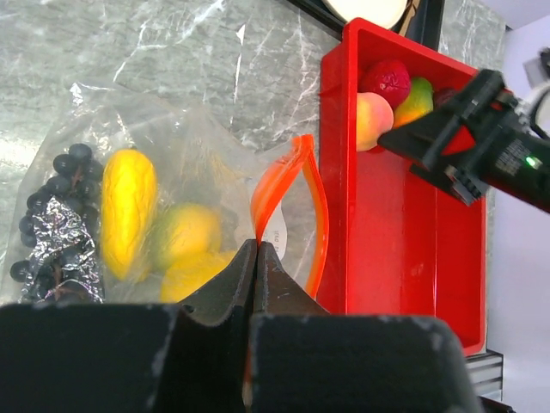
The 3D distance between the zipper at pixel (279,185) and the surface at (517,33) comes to 884 millimetres.
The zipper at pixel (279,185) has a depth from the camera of 145 millimetres.
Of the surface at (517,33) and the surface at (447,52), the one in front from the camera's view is the surface at (447,52).
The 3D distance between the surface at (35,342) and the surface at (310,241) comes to 420 millimetres.
